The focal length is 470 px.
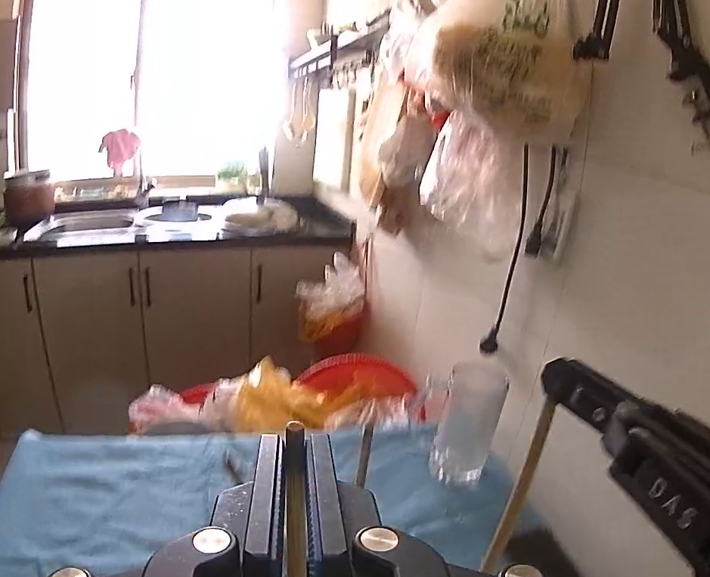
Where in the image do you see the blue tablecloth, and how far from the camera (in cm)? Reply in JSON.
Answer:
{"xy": [88, 505], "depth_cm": 45.3}

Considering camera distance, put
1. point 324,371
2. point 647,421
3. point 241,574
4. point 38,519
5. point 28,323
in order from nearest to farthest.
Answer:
point 241,574
point 647,421
point 38,519
point 324,371
point 28,323

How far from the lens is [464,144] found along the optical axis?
2.495ft

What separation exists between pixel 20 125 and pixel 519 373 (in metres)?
2.112

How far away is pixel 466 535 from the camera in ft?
1.680

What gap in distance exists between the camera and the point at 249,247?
149.5 cm

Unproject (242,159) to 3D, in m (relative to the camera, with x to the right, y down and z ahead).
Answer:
(-0.493, -0.588, 1.997)

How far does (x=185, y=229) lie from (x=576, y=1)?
134.3 cm

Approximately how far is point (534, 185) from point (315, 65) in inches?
41.96

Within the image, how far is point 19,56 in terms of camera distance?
1.459 m

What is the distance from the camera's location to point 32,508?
1.378ft

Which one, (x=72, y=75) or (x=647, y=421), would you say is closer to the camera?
(x=647, y=421)

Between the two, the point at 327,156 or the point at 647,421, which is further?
the point at 327,156

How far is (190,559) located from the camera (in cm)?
6.5

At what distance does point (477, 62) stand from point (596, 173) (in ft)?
0.769

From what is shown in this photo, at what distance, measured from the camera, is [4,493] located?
42.6 cm

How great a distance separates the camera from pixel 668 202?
0.493m

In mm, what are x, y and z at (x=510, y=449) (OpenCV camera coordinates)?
(298, 292, 799)
